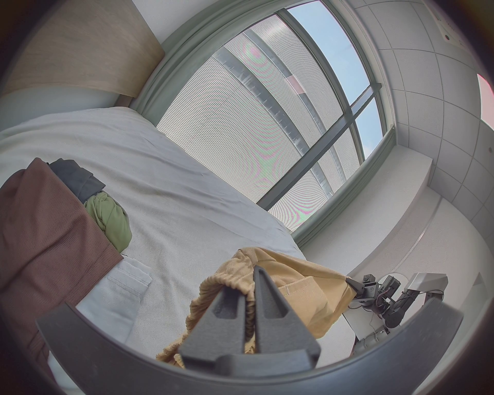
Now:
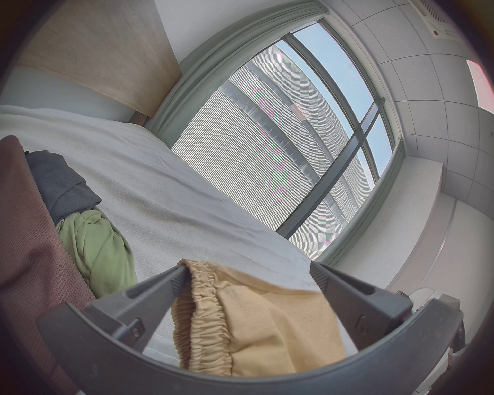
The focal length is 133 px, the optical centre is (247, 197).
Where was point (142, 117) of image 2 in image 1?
[127, 98]
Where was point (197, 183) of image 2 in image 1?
[180, 158]
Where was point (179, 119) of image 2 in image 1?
[164, 96]
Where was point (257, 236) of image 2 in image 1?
[233, 205]
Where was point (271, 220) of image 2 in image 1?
[254, 191]
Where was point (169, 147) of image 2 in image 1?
[154, 125]
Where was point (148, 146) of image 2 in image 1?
[134, 127]
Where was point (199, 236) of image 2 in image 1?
[175, 205]
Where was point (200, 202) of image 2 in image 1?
[180, 176]
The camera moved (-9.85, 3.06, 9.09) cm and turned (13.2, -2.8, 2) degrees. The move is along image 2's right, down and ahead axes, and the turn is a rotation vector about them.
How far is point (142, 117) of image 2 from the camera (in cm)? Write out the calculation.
Match in image 1: (127, 98)
Lens distortion: too large to triangulate
Estimated depth ≈ 67.5 cm
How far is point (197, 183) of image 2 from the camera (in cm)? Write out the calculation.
Match in image 1: (180, 158)
Lens distortion: too large to triangulate
Estimated depth ≈ 70.2 cm
